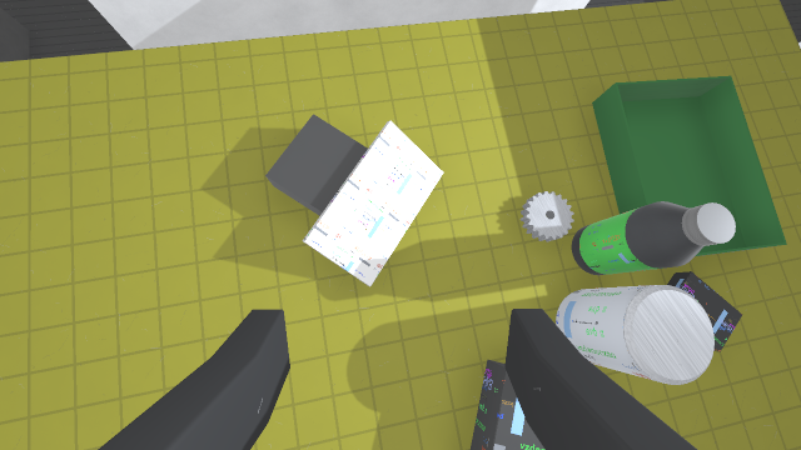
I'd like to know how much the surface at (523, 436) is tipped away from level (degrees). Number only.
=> 0
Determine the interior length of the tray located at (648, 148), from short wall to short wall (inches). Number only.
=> 7.5
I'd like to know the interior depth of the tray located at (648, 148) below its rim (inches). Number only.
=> 1.5
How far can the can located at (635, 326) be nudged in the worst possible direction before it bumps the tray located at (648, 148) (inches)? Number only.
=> 1.9
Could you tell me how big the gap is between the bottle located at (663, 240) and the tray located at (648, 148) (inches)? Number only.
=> 0.4
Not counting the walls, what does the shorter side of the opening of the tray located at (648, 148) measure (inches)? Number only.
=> 5.5
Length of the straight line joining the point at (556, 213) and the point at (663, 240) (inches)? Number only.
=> 4.4
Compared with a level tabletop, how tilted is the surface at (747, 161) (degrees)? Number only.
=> 90
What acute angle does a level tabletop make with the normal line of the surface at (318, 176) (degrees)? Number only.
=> 90
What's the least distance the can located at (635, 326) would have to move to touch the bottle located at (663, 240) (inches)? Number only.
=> 0.7
